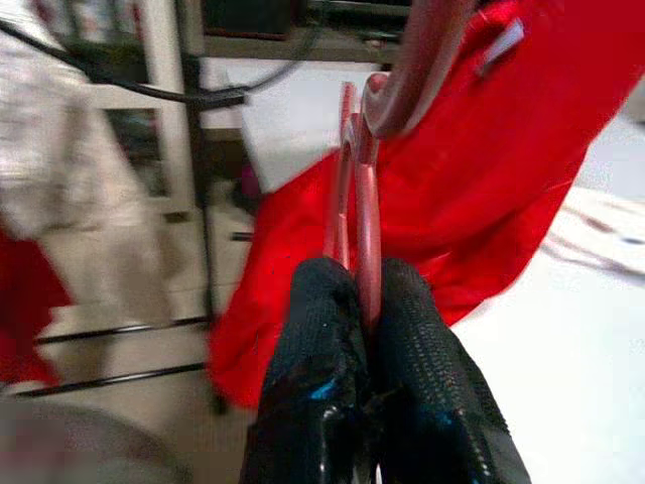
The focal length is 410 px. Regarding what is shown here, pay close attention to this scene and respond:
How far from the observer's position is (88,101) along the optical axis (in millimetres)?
474

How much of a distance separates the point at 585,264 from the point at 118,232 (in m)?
0.543

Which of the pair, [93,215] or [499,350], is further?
[93,215]

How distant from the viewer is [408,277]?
3.18 inches

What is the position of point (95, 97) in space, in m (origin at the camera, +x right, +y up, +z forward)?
(-0.267, 0.167, 0.479)

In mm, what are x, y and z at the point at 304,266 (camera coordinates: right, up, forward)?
(-4, -6, 88)

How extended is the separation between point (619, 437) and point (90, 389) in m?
0.953

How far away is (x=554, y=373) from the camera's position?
28.6 centimetres

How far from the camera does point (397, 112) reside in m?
0.064

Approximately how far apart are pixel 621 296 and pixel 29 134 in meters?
0.660

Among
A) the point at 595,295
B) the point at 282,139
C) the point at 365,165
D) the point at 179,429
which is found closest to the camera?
the point at 365,165

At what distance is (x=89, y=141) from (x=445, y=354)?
0.543 m

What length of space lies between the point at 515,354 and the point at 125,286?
52.8cm

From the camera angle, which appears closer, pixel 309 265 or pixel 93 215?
pixel 309 265

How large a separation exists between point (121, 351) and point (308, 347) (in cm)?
103.9

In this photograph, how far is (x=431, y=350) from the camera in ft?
0.207

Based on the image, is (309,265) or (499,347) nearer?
(309,265)

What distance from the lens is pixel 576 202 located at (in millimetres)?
420

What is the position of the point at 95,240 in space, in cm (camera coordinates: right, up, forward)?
(-30.8, -0.2, 55.5)

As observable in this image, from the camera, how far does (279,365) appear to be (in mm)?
63

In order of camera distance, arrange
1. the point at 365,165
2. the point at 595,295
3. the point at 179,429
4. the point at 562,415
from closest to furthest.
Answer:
the point at 365,165, the point at 562,415, the point at 595,295, the point at 179,429

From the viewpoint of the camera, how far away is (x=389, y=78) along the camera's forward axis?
0.063m

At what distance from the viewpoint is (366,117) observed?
74 mm
